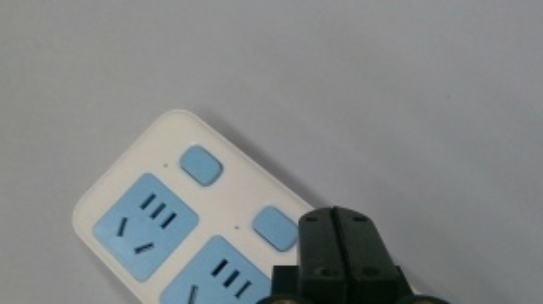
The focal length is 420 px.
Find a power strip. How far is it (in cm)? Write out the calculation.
Pixel: (185, 216)
Opposite edges: (134, 295), (259, 167)
Apparent size = √((259 − 134)² + (295 − 167)²) = 179 px
Actual size ≈ 7.0 cm
Depth = focal length × actual size / apparent size = 420 × 7.0 / 179 = 16.4 cm
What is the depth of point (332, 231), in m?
0.09
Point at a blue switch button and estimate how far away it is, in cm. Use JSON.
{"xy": [203, 166], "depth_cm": 17.1}
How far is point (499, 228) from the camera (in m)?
0.18
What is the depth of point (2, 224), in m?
0.21
